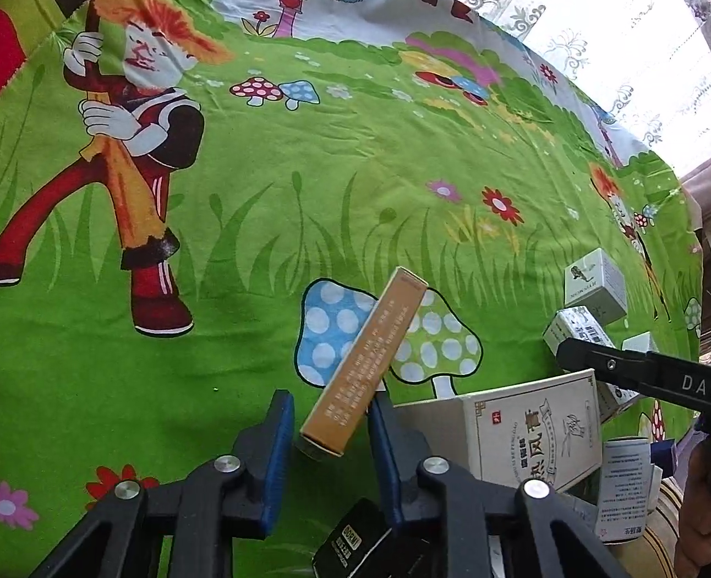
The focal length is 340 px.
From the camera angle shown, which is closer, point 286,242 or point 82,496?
point 82,496

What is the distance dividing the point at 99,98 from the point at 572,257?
0.37 m

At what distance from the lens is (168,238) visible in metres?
0.14

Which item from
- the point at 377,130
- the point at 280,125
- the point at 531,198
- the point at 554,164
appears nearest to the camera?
the point at 280,125

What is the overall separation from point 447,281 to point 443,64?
1.054 ft

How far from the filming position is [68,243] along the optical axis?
0.346 ft

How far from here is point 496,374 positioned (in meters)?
0.18

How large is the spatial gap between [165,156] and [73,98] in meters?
0.07

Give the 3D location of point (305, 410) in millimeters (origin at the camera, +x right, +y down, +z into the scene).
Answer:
(-20, 49, 131)

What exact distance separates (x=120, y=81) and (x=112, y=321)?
15.0cm

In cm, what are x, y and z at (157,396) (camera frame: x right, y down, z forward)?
(-7.7, 4.1, 11.1)

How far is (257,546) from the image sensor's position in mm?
102

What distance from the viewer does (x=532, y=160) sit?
30.8 cm

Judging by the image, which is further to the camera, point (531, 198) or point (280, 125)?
point (531, 198)

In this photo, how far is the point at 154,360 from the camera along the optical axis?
11.7 cm

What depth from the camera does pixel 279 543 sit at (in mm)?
106

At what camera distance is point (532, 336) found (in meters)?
0.20
